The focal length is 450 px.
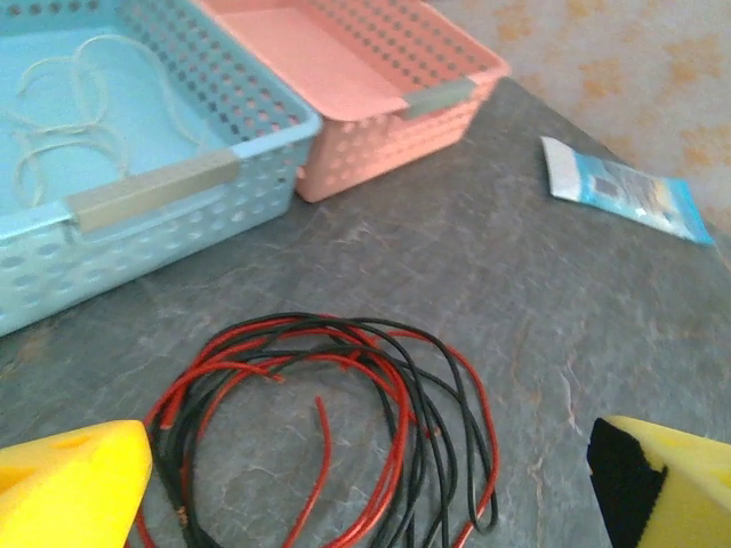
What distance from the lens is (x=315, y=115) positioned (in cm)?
26.4

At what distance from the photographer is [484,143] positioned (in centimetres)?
45.1

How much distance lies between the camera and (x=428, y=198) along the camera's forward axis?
1.236 feet

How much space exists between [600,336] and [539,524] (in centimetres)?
15.2

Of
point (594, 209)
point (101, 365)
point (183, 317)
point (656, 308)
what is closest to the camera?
point (101, 365)

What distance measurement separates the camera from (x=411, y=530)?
21.7 cm

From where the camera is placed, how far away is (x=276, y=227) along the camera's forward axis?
0.315 m

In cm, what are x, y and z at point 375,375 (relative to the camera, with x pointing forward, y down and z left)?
(24.9, 5.5, -0.8)

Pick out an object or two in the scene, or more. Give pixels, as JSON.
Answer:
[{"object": "whitish cable", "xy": [80, 103]}]

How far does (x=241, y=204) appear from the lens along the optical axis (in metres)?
0.276

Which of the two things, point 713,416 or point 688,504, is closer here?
point 688,504

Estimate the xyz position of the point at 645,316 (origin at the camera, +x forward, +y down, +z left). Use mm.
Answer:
(355, 33, -228)

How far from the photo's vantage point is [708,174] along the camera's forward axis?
506mm

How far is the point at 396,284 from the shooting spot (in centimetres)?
31.1

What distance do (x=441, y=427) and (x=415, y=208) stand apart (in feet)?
0.588

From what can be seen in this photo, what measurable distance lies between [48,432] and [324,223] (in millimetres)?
204

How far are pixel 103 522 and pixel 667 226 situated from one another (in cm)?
50.3

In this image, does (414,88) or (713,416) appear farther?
(414,88)
